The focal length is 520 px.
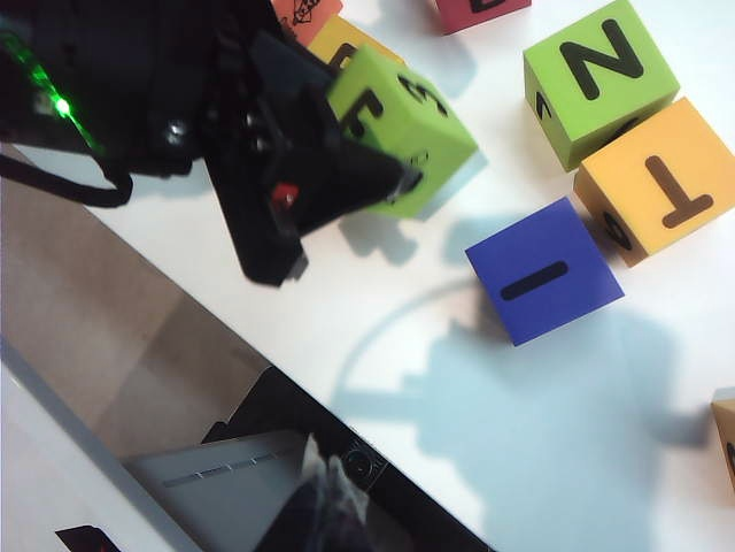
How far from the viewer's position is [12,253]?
1.431 m

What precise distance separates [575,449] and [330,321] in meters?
0.150

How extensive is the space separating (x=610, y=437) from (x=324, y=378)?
0.516 feet

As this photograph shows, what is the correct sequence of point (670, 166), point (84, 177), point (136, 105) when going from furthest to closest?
point (84, 177) → point (670, 166) → point (136, 105)

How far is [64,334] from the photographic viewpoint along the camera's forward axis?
1350 mm

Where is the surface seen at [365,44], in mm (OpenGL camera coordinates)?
(-4, 99, -226)

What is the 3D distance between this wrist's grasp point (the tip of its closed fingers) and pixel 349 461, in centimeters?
88.2

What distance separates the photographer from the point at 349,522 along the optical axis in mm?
80

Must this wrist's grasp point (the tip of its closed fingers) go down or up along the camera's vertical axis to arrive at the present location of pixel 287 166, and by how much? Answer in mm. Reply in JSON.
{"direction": "up", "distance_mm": 68}

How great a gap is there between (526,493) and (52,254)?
1.461 m

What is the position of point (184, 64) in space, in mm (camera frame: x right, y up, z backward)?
(-55, 61, -153)

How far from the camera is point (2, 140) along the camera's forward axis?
15.1cm

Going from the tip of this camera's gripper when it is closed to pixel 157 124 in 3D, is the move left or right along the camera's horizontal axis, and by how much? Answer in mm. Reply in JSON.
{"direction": "left", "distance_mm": 56}

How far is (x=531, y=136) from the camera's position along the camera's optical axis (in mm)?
292

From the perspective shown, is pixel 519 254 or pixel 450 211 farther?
pixel 450 211

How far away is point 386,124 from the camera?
0.213m

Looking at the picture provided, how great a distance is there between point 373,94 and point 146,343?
3.985ft

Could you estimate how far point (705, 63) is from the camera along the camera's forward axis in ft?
0.884

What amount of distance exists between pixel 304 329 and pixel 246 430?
0.767 metres

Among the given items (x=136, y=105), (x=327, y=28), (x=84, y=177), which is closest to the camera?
(x=136, y=105)

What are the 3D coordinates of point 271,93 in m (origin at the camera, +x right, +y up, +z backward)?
(-0.030, 0.054, -0.156)

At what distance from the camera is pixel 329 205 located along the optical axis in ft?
0.632

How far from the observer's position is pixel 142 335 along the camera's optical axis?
127.8 centimetres

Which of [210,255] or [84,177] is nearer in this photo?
[210,255]

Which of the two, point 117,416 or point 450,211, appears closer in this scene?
point 450,211

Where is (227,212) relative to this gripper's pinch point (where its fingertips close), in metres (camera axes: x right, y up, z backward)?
(-0.033, 0.055, -0.056)

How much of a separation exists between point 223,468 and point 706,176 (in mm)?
638
